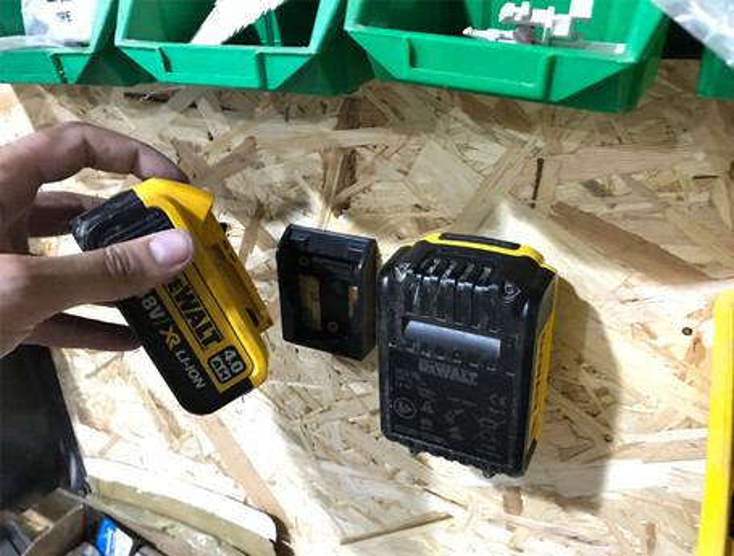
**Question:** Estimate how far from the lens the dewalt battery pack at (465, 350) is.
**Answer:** about 46.8 cm

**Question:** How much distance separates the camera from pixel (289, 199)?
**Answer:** about 55.8 cm

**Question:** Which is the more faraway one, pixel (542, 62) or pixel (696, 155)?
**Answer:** pixel (696, 155)

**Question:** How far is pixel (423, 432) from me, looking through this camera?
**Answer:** about 50.6 cm

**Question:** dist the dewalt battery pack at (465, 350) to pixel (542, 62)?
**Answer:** about 14.9 cm

